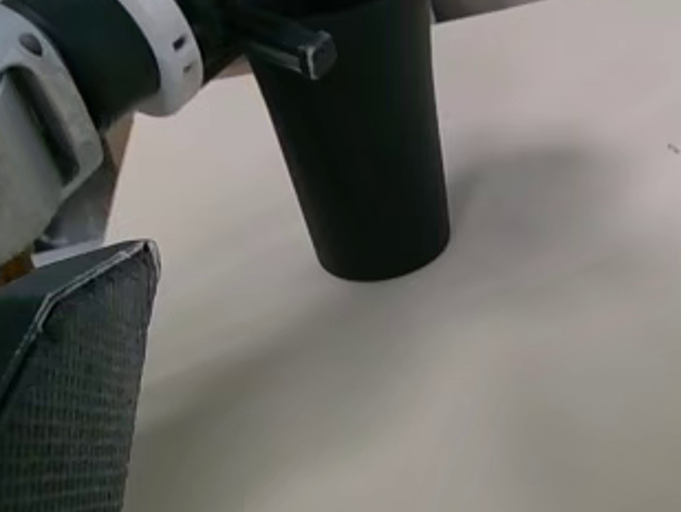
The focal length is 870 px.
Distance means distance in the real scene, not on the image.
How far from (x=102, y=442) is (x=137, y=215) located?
1.268 ft

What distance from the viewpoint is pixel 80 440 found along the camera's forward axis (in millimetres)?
77

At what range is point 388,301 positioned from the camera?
0.340 m

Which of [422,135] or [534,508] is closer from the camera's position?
[534,508]

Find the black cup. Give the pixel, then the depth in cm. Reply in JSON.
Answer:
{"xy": [358, 131], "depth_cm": 31.4}

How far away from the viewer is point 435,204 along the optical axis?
34.5cm

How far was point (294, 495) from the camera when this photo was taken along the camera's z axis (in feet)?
0.851

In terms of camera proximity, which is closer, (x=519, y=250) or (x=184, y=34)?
(x=184, y=34)

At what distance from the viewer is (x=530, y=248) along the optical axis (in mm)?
350

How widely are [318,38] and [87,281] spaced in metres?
0.193

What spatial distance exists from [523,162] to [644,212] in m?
0.078

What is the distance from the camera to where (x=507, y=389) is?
0.911 feet

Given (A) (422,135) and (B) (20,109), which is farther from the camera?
(A) (422,135)

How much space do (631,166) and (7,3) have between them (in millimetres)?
275

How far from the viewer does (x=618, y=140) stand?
16.27 inches

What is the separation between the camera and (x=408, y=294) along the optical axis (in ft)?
1.115

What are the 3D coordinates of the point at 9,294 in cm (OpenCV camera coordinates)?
(-2.9, 0.3, 7.7)

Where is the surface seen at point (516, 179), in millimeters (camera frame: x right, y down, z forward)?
(84, -36, 402)
